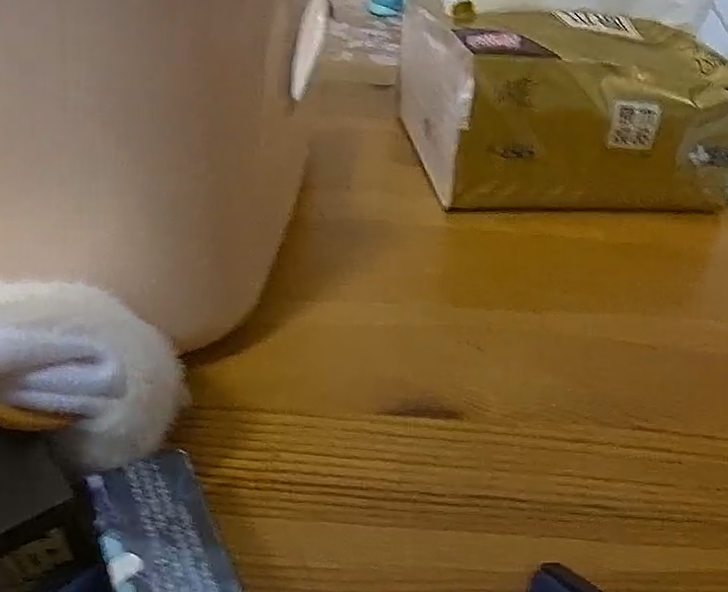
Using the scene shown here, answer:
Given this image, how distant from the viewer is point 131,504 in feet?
0.456

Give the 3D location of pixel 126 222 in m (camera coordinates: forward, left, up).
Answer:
(0.166, 0.055, 0.018)

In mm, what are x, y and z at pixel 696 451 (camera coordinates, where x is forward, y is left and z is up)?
(192, -96, -42)

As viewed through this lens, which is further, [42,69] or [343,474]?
[343,474]

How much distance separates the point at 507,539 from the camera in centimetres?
16.7

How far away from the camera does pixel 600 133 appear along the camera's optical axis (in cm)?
26.7

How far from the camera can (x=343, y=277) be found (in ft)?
0.807

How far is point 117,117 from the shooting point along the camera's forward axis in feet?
0.484

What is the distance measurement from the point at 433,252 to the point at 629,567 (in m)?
0.134

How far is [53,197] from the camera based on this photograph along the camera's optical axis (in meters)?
0.159

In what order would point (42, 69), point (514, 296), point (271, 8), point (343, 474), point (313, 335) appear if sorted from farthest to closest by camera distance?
1. point (514, 296)
2. point (313, 335)
3. point (343, 474)
4. point (271, 8)
5. point (42, 69)

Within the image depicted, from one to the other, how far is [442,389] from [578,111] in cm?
12.4

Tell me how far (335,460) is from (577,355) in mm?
86

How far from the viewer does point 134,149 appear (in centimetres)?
15.3

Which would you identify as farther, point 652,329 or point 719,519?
point 652,329

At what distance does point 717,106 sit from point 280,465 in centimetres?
22.0

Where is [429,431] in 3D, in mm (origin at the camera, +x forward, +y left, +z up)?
(193, -18, -36)

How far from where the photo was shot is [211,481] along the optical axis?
175mm

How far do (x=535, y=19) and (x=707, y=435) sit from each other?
0.561ft

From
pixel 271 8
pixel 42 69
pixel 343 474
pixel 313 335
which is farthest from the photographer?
pixel 313 335

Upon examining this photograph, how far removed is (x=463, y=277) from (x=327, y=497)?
103 mm

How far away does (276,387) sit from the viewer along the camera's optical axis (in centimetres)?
20.3

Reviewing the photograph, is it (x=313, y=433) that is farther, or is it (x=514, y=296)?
(x=514, y=296)
